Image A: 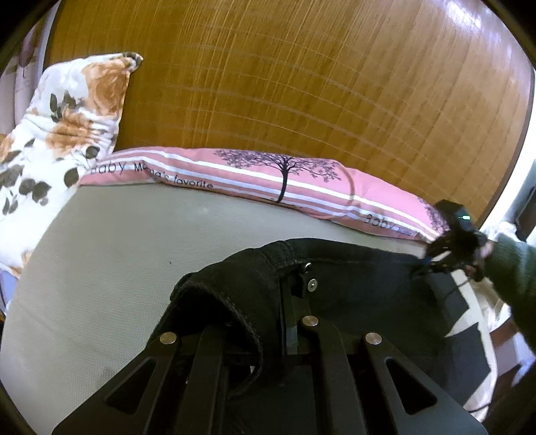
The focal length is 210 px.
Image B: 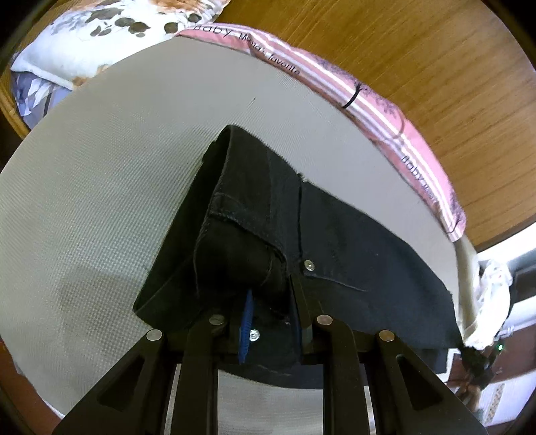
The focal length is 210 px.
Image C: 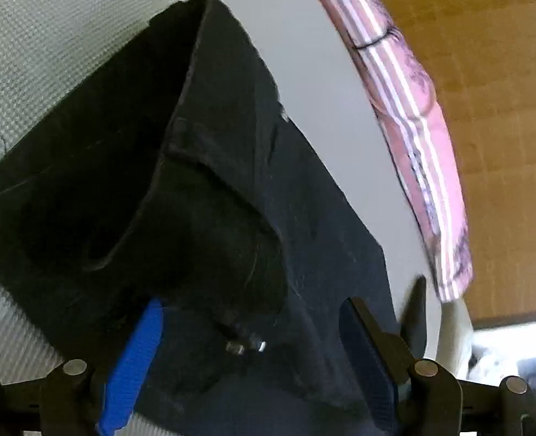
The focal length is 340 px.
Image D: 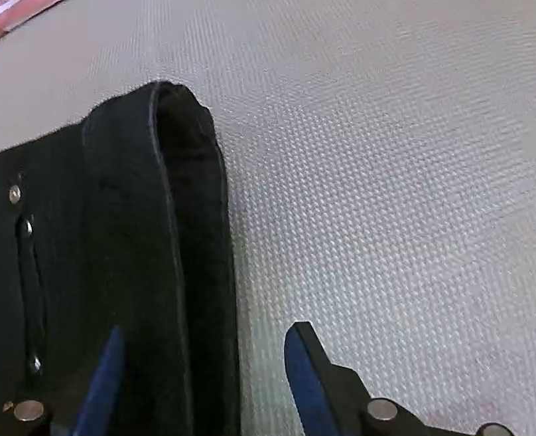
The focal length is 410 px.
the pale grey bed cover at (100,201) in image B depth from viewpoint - 13.6 cm
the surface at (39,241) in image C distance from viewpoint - 11.6 cm
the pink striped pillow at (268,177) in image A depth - 35.1 cm
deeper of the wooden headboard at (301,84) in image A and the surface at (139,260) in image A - the wooden headboard at (301,84) in image A
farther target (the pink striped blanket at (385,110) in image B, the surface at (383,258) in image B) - the pink striped blanket at (385,110) in image B
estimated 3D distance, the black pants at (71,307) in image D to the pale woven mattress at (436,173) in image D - 16.9 cm
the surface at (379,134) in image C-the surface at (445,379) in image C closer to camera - the surface at (445,379) in image C
